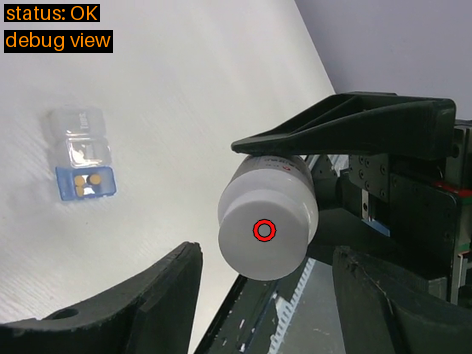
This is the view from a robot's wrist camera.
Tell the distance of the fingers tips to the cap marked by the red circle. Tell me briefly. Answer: 1.1 cm in a straight line.
